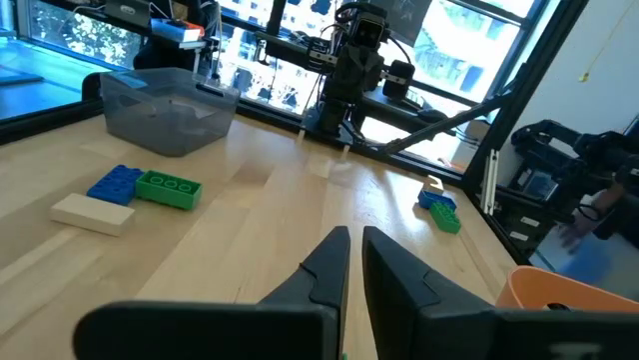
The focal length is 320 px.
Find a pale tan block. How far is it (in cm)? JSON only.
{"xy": [83, 211], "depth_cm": 31.5}
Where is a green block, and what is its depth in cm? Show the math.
Pixel: (165, 189)
Endpoints: (164, 203), (171, 176)
Span in the image = sqrt((171 - 164)^2 + (203 - 176)^2) = 28 px
True span: about 3.4 cm
Distance from the camera = focal length * true span / span in the image = 320 * 3.4 / 28 = 38.9 cm
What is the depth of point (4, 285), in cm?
23.6
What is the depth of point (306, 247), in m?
0.39
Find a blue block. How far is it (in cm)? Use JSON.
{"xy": [114, 189], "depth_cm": 34.6}
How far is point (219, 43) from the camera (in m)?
2.47
